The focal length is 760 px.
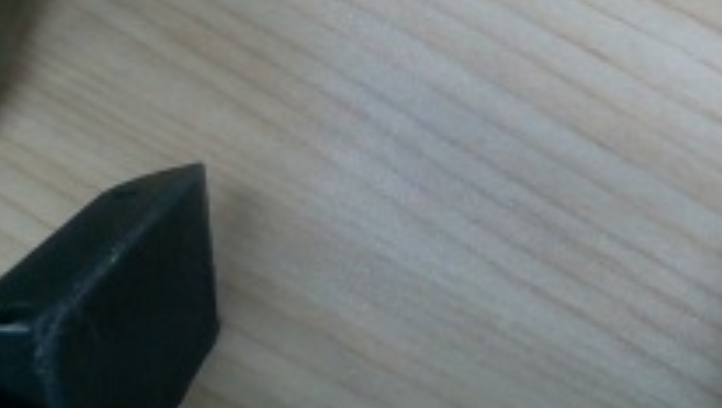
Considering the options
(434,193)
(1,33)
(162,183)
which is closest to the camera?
(162,183)

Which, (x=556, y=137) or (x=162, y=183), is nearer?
(x=162, y=183)

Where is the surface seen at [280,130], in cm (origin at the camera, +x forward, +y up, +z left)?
(11.7, 1.1, 1.2)

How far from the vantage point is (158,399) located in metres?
0.08

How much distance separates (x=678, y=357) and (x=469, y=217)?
3.4 cm

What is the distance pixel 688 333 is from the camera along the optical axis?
9.7cm

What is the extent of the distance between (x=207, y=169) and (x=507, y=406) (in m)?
0.06

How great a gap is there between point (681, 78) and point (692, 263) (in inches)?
1.23

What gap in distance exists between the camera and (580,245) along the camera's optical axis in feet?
0.34

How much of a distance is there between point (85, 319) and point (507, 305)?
0.182 ft

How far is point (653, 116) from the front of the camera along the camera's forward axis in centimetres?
11.2

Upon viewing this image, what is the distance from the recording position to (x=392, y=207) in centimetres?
11.0

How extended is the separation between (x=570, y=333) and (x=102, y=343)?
58 mm

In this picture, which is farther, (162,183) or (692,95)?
(692,95)

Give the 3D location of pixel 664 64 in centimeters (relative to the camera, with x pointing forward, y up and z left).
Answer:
(11.5, 2.2, -4.8)

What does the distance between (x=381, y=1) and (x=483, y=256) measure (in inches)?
1.89

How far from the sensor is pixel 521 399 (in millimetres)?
96

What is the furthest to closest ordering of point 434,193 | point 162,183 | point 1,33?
point 1,33 > point 434,193 > point 162,183

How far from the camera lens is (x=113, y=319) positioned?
0.234 ft

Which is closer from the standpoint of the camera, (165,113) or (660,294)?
(660,294)

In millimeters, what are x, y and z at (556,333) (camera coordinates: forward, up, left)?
(99, -17, -26)

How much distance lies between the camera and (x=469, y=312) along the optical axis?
4.01 inches

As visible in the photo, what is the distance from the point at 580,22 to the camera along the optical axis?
0.395 ft
